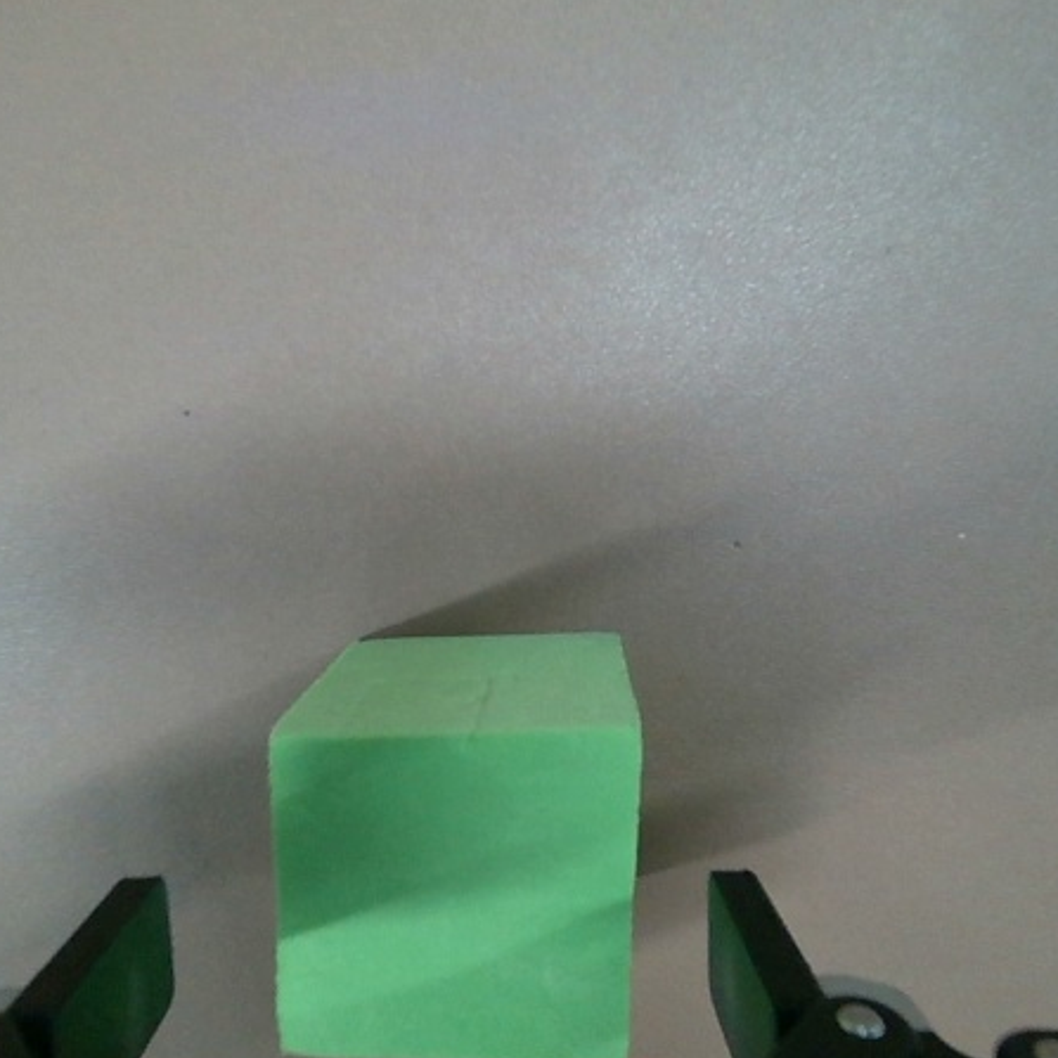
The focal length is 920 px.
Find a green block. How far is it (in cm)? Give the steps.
Location: (453, 775)
Opposite edges: (275, 850), (635, 850)
Size in the image = 635 − 275 = 360 px
Real size ≈ 5.8 cm
Distance from the camera = focal length × real size / size in the image = 920 × 5.8 / 360 = 14.8 cm
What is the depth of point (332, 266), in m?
0.190
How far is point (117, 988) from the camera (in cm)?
12.8
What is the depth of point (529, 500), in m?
0.196
